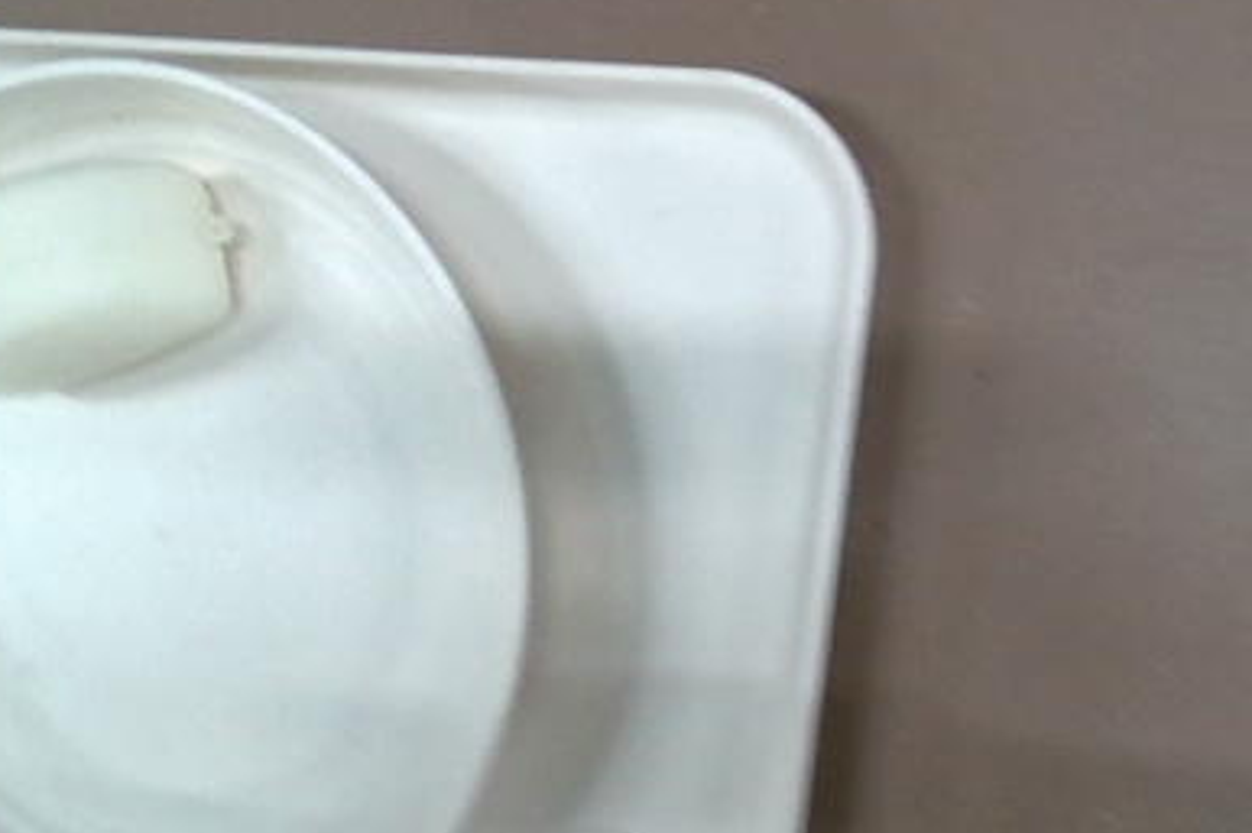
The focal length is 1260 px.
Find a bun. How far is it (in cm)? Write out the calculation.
Pixel: (69, 280)
Opposite edges: (43, 174), (110, 377)
Span in pixels = √((110 - 43)² + (377 - 174)²) = 214 px
Physical span ≈ 4.4 cm
Depth = focal length · physical span / span in pixels = 1260 · 4.4 / 214 = 25.9 cm
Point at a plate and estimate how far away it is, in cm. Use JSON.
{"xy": [121, 643], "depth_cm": 28.8}
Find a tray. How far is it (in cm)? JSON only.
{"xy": [750, 643], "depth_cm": 25.4}
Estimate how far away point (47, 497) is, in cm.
29.2
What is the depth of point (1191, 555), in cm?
23.7
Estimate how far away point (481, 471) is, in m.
0.265
